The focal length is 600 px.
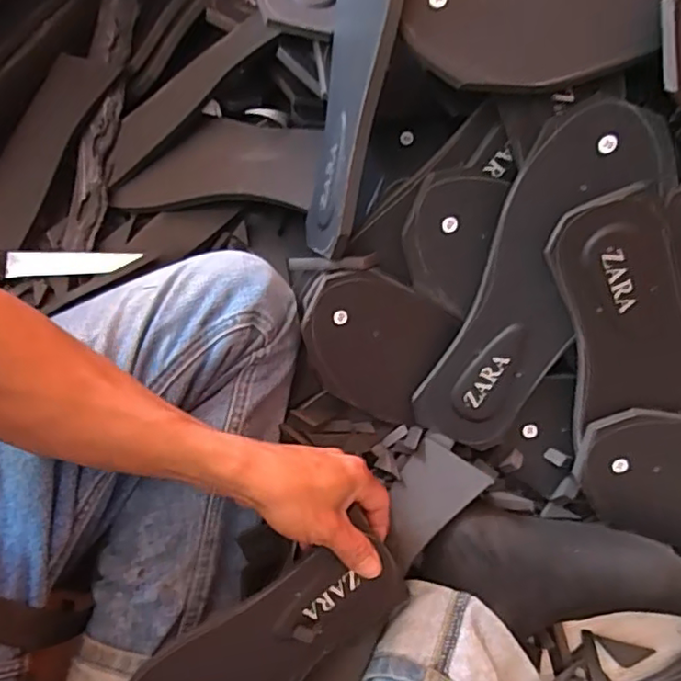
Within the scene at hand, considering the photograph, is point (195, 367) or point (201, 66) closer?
point (195, 367)

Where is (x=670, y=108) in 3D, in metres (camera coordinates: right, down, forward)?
(0.219, -0.153, 0.436)

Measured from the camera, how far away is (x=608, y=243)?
0.421 meters

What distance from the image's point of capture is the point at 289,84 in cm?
57.6

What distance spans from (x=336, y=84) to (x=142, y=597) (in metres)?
0.402

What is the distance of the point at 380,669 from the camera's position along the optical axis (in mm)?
404

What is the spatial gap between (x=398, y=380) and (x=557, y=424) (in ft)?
0.431

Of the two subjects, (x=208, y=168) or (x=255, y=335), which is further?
(x=208, y=168)

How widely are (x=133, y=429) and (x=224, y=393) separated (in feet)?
0.333

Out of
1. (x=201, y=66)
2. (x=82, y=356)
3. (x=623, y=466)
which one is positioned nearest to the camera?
(x=82, y=356)

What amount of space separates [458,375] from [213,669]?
275mm

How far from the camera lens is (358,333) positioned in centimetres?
46.5

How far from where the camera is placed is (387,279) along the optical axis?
458 millimetres

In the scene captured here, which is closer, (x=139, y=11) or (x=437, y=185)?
(x=437, y=185)

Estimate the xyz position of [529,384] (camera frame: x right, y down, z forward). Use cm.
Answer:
(14.3, 3.6, 47.0)

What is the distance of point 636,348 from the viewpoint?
445mm

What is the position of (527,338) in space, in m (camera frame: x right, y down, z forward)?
(0.138, 0.001, 0.461)

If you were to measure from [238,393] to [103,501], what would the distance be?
0.401ft

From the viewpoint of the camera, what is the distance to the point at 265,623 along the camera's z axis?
0.381 m

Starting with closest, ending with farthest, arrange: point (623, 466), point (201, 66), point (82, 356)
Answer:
point (82, 356), point (623, 466), point (201, 66)

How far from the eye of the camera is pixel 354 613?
41.0 cm

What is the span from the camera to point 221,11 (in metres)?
0.580

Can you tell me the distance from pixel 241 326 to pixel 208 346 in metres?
0.027
